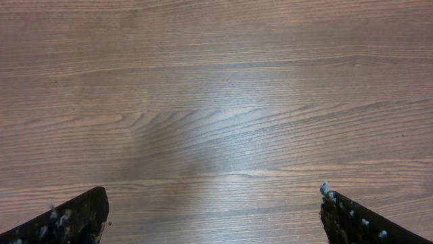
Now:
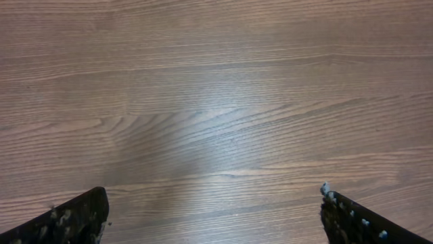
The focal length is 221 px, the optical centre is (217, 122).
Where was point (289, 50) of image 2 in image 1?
[311, 50]
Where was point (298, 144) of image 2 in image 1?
[318, 146]
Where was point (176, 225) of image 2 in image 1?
[192, 222]
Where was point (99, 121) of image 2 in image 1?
[120, 117]
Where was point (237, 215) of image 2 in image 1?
[252, 216]
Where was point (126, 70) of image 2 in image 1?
[148, 68]
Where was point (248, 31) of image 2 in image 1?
[270, 30]
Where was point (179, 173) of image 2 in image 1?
[196, 170]
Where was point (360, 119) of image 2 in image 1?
[385, 123]
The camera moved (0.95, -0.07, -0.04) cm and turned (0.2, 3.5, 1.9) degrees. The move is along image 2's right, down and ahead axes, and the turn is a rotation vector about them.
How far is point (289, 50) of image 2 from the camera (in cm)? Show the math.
Match in image 1: (311, 50)
Lens distortion: small
With the camera's turn undone = (311, 50) rotated by (-0.2, -3.5, -1.9) degrees = (293, 50)
Parallax in x = 293 − 289 = 4 px, too small to triangulate
Depth by eye ≈ 46.9 cm
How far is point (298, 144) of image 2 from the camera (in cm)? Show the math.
Match in image 1: (318, 146)
Lens distortion: small
With the camera's turn undone = (318, 146) rotated by (-0.2, -3.5, -1.9) degrees = (303, 143)
Parallax in x = 303 − 298 = 5 px, too small to triangulate
Depth by eye ≈ 44.9 cm
